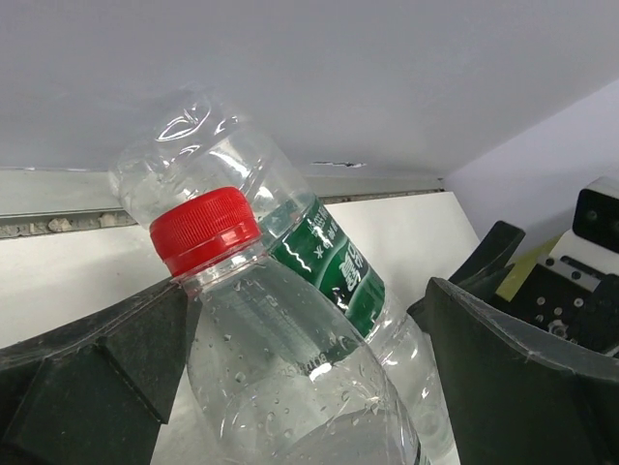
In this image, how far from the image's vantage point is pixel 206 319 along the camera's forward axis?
12.7 centimetres

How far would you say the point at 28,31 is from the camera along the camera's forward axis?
0.415 feet

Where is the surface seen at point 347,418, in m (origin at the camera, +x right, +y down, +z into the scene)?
(0.011, 0.056, 0.124)

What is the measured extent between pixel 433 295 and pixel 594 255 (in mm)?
216

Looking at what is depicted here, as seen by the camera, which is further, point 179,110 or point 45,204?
point 179,110

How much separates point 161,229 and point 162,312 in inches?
0.94

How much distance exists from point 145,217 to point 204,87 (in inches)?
2.52

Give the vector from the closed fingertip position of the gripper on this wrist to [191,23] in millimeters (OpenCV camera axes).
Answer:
(-43, -95, 7)

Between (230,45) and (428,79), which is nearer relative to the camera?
(230,45)

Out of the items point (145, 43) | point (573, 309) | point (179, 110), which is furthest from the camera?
point (573, 309)

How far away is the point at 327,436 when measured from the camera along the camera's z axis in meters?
0.122

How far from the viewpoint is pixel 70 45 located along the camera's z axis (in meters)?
0.138

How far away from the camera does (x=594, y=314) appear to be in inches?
10.27

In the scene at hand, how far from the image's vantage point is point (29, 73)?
13.9 centimetres

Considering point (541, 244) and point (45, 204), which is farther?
point (541, 244)

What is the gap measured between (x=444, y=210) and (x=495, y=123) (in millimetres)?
154

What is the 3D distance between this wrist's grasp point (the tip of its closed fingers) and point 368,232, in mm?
237

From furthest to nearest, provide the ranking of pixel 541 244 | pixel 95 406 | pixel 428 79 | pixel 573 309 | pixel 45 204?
pixel 541 244, pixel 428 79, pixel 573 309, pixel 45 204, pixel 95 406

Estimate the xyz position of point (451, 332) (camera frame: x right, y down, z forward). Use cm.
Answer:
(4.0, 2.8, 11.6)

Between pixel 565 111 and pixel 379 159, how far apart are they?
18.52 inches

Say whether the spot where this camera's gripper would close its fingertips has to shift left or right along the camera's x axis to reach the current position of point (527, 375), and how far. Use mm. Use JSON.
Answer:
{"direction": "right", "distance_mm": 38}

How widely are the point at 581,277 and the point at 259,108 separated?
0.241 metres

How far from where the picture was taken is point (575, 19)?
351 millimetres

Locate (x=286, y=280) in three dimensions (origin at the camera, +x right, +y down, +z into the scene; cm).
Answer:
(-0.7, 1.5, 13.5)

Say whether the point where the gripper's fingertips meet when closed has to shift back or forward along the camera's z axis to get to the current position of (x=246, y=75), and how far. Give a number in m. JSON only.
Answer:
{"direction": "forward", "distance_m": 0.051}

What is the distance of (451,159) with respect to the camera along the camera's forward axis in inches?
26.28

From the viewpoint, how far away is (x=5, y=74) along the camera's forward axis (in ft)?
0.441
